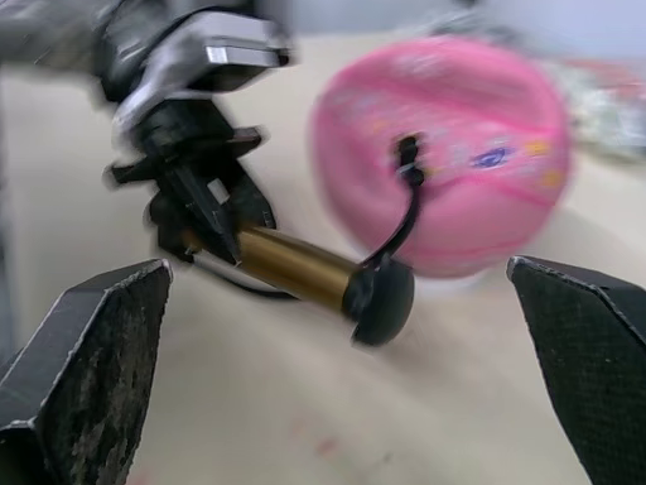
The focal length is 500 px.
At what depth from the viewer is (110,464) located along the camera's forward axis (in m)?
0.068

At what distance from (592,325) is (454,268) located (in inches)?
9.24

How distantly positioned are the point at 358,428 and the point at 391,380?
0.126 ft

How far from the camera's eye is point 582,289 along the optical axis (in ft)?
0.265

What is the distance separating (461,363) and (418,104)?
0.550 ft

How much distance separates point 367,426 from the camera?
0.845ft

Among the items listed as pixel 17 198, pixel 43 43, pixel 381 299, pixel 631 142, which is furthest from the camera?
pixel 631 142

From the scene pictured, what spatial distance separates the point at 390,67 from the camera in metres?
0.338

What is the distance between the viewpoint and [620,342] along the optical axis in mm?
71

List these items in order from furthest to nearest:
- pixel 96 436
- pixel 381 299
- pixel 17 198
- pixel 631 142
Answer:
pixel 631 142 > pixel 17 198 > pixel 381 299 > pixel 96 436

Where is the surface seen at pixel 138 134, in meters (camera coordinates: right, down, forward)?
(-0.107, -0.063, 0.280)

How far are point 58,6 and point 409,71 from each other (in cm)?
22.5

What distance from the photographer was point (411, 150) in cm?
30.4

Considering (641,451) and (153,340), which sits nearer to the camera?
(641,451)

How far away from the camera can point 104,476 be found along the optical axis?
0.217 ft

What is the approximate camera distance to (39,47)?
0.299 metres

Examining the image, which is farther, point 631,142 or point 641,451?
point 631,142

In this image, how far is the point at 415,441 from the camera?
0.830 feet

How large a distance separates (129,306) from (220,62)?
8.12 inches

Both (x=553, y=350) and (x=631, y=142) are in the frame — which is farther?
(x=631, y=142)

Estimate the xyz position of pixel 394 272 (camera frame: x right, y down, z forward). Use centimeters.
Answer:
(3.2, 1.3, 22.6)

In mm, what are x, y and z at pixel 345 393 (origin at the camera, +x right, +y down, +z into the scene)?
(12, 82, 272)

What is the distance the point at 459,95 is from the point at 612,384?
27.9 centimetres
